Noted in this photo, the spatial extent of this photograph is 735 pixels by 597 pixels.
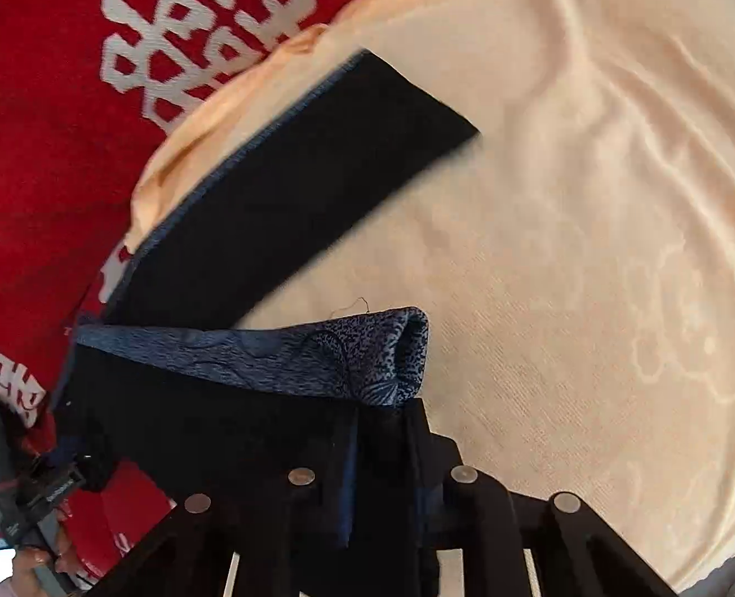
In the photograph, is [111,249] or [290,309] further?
[111,249]

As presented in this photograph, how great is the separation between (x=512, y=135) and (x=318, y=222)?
0.379 feet

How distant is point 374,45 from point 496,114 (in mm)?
126

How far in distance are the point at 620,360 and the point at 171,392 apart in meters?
0.228

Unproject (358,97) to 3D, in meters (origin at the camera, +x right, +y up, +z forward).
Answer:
(-0.007, 0.132, 0.196)

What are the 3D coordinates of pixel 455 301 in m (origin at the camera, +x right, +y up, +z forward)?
(0.039, -0.001, 0.147)

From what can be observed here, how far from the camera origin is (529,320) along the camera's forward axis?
0.134 meters

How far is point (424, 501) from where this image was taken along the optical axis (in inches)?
2.60

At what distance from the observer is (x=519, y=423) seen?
0.130 metres

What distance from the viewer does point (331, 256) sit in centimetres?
17.9

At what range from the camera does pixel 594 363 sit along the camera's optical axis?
0.396 feet

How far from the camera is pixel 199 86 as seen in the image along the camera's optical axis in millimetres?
241

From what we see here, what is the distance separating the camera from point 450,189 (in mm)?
157

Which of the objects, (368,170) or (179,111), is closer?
(368,170)

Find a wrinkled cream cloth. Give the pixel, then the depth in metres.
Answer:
[638, 224], 0.119 metres

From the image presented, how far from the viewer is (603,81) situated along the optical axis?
0.449 feet

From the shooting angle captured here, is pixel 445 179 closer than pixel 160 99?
Yes

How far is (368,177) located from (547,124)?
4.03 inches
